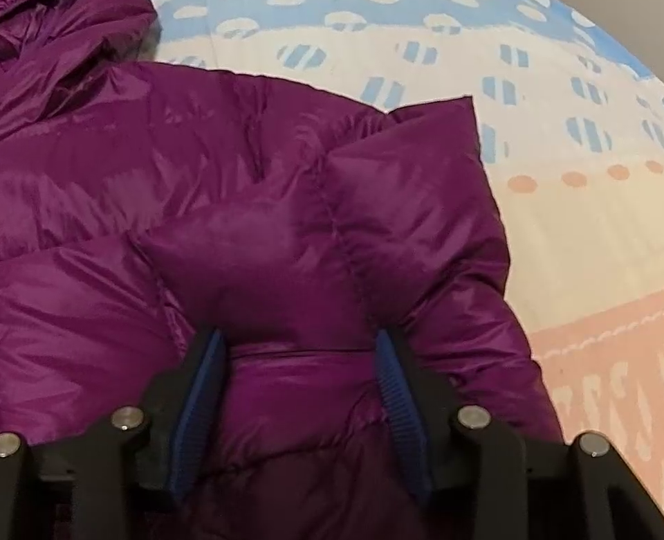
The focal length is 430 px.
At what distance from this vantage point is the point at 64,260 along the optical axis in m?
0.109

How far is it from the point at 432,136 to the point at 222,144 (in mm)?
73

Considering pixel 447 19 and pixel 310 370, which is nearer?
pixel 310 370

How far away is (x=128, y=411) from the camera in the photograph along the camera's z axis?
0.246ft

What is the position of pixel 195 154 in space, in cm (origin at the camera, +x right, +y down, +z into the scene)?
(-4.7, -4.0, 13.7)

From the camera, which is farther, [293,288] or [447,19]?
[447,19]

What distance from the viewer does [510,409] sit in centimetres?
9.8

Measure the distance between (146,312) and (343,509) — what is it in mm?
74

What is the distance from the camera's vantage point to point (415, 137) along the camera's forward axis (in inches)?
4.71

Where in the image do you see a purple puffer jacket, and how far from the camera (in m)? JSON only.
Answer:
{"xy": [45, 257], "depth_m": 0.109}

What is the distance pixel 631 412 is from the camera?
0.370 ft

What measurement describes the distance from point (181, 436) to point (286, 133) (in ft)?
0.370

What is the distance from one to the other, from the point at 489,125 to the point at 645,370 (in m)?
0.135

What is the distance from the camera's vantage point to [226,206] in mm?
112

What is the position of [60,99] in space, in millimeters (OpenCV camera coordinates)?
(-120, -74, 149)

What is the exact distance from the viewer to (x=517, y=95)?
0.694 ft

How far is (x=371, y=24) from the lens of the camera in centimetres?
25.0

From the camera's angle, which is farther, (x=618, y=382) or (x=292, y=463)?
(x=618, y=382)
